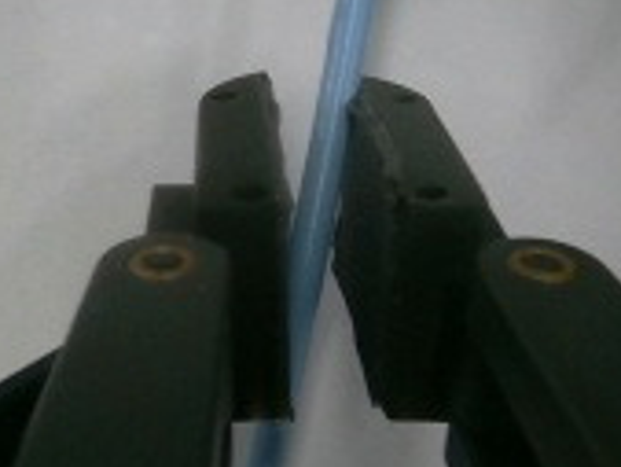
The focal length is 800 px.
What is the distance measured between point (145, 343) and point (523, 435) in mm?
33

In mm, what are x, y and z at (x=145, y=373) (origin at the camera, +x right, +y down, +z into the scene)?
(-13, 11, 62)

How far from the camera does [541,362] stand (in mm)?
63

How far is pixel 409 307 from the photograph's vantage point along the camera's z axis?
0.08 metres

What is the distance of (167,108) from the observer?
12.0 cm

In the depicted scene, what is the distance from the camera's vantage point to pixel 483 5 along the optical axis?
134 millimetres

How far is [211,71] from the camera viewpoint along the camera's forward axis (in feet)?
0.40

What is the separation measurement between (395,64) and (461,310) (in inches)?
2.24

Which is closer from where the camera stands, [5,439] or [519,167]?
[5,439]

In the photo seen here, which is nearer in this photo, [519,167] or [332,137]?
[332,137]

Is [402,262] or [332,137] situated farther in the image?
[332,137]

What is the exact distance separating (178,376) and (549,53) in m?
0.10

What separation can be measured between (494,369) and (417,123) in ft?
0.12

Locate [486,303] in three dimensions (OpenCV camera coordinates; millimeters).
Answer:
(16, 6, 73)

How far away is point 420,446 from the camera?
0.12m

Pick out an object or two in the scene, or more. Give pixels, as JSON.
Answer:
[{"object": "hanger", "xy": [350, 38]}]

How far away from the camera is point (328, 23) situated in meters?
0.13

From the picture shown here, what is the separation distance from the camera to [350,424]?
115 mm
